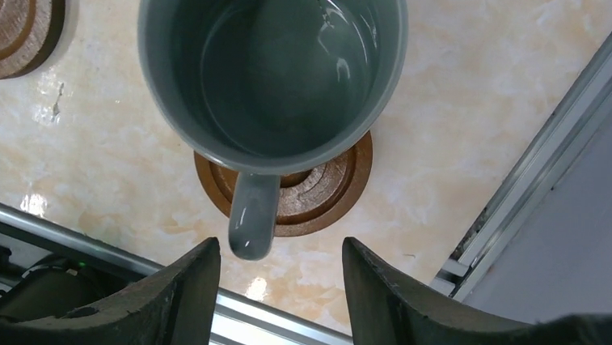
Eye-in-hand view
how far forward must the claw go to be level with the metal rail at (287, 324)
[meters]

0.021 meters

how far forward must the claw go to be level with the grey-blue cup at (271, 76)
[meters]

0.096 meters

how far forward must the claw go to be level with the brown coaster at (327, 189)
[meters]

0.067 meters

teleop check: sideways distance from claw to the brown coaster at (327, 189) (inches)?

1.1 inches right

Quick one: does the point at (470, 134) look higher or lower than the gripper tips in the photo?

Higher

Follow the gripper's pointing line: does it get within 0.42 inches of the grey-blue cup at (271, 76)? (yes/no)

No

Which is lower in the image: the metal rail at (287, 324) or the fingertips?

The metal rail at (287, 324)

